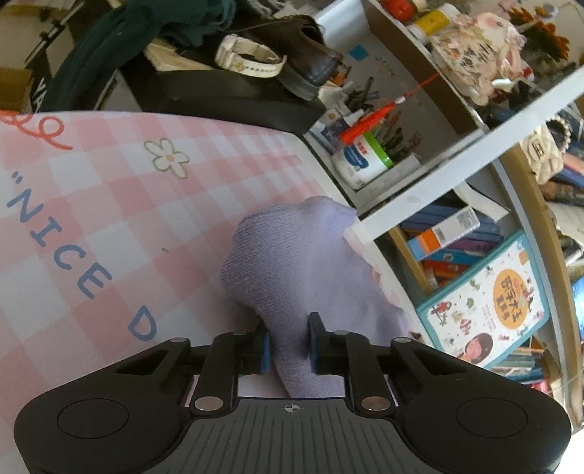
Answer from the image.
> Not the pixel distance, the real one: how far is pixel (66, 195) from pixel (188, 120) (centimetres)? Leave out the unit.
15
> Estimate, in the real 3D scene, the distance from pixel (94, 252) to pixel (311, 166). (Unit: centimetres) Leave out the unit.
37
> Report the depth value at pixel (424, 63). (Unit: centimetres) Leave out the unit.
46
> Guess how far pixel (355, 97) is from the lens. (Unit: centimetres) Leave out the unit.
60
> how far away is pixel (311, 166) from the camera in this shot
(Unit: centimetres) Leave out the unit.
44
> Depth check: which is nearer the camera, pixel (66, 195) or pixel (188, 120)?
pixel (66, 195)
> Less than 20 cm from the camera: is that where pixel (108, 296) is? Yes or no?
Yes
